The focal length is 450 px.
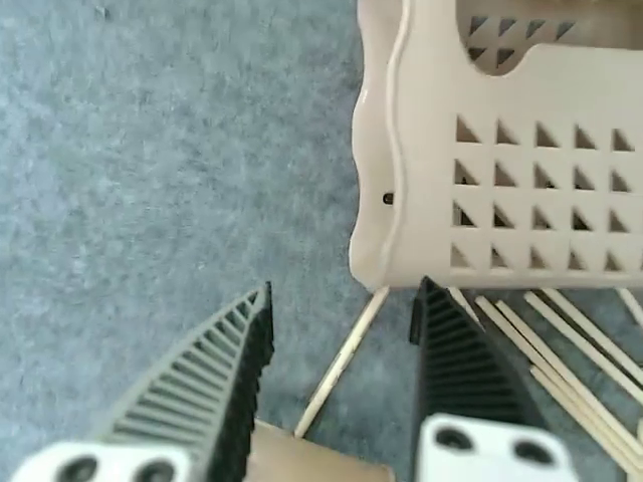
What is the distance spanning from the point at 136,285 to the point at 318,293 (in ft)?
0.312

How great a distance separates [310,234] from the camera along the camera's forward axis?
23.9 centimetres

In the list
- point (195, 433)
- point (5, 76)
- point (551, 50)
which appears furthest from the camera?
point (5, 76)

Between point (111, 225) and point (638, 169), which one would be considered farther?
point (111, 225)

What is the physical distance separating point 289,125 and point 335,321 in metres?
0.107

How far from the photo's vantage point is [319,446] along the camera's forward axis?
0.226m

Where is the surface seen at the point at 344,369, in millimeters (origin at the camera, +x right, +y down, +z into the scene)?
(13, 68, 241)

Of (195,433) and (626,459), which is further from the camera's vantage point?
(626,459)

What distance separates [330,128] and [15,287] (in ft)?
0.597

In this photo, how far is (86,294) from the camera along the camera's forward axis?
236 millimetres

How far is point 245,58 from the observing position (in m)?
0.237

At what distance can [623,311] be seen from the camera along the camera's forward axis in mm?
247

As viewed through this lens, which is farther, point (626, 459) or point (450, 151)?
point (626, 459)

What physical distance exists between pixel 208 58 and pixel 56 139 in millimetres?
87

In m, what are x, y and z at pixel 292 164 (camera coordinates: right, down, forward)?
(-0.015, -0.041, 0.238)

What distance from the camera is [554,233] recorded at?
0.178 metres

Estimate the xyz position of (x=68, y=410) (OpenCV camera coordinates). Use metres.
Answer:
(-0.132, 0.088, 0.238)

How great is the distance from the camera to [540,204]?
0.579 ft

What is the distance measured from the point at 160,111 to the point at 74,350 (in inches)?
5.19

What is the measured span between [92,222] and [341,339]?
0.468ft

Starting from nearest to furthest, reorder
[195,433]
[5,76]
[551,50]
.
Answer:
[195,433], [551,50], [5,76]

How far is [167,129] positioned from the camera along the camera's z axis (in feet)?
0.772

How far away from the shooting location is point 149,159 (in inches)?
9.25
